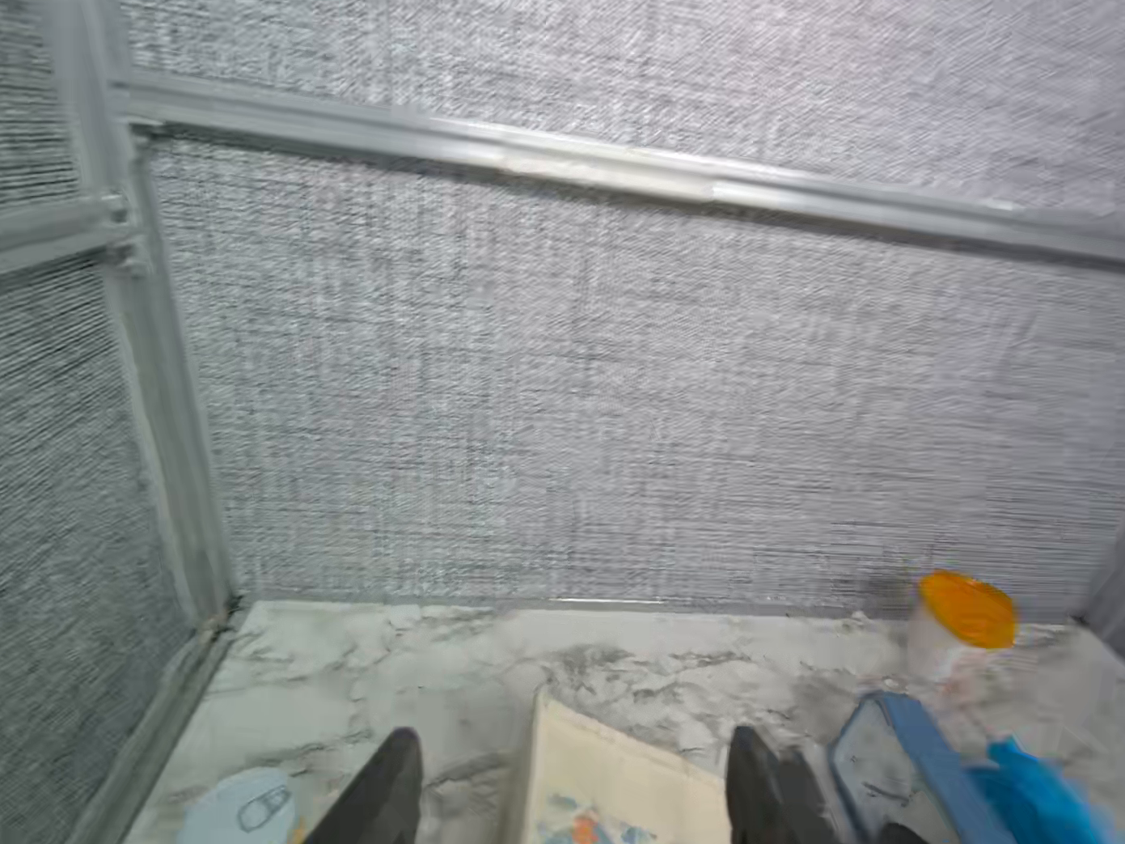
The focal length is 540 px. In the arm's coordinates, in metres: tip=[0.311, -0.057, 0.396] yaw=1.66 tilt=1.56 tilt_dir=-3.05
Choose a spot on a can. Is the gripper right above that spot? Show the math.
Can: at (245, 831)
Going straight down, the gripper lands: below the picture
Gap right in the picture ~ -0.174 m
Gap up in the picture ~ 0.153 m
Picture right, in the arm's axes = (cos(yaw), sin(yaw)) = (cos(1.66), sin(1.66)) = (-0.089, 0.996)
Picture up, in the arm's axes = (-sin(yaw), cos(yaw)) = (-0.996, -0.089)
Move = gap right * picture right + gap up * picture up = -0.174 * (-0.089, 0.996) + 0.153 * (-0.996, -0.089) = (-0.137, -0.187) m
Goal = tip + move = (0.311, -0.057) + (-0.137, -0.187) = (0.174, -0.244) m
Length of the move = sqrt((-0.137)**2 + (-0.187)**2) = 0.232 m
Lined up (within 0.02 m)? 0.232 >= 0.02, so no
